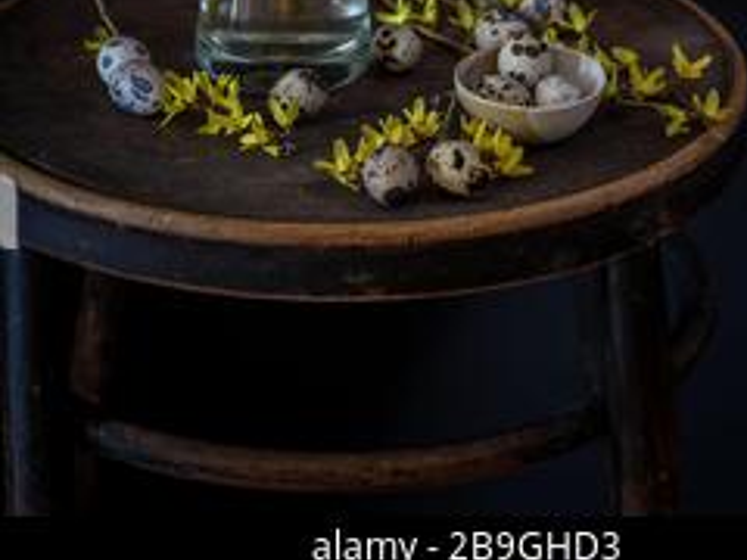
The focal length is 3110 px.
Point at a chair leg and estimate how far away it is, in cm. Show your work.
Pixel: (639, 387)
Endpoints: (636, 253), (648, 514)
Size in pixels = √((648 - 636)² + (514 - 253)²) = 261 px
Real size ≈ 14.0 cm
Distance from the camera = focal length × real size / size in pixels = 3110 × 14.0 / 261 = 166.8 cm
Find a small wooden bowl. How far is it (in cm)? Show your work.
Pixel: (533, 116)
Endpoints: (459, 94), (599, 101)
Size in pixels = √((599 - 459)² + (101 - 94)²) = 140 px
Real size ≈ 7.2 cm
Distance from the camera = focal length × real size / size in pixels = 3110 × 7.2 / 140 = 159.9 cm
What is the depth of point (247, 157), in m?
1.59
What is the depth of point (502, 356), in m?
2.21
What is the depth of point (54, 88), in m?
1.67
